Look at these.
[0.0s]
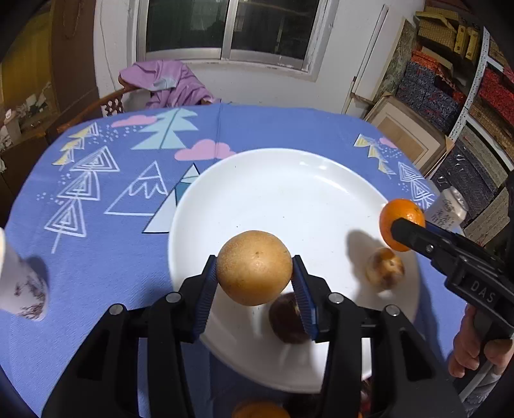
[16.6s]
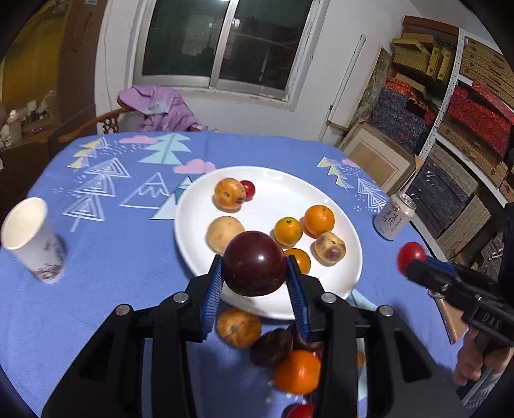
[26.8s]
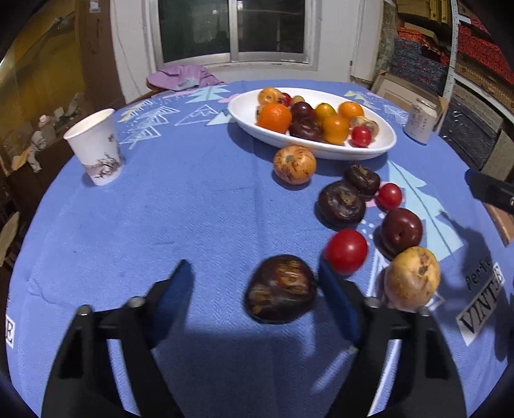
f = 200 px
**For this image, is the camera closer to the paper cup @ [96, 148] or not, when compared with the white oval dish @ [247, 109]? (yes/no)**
Yes

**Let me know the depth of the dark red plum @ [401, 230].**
4.8 in

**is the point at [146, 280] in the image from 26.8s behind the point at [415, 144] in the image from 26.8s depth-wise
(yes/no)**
No

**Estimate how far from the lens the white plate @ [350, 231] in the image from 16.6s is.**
11.0 in

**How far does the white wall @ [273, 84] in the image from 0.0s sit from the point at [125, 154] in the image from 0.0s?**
43.4 in

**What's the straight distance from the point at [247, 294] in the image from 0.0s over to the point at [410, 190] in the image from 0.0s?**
15.8 in

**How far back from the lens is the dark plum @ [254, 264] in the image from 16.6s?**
4.0 in

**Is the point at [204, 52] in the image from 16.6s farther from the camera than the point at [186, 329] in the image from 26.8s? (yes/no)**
Yes

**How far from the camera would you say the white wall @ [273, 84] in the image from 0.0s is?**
40.7 in

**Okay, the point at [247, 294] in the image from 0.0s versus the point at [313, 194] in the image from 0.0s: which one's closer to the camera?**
The point at [247, 294] in the image from 0.0s

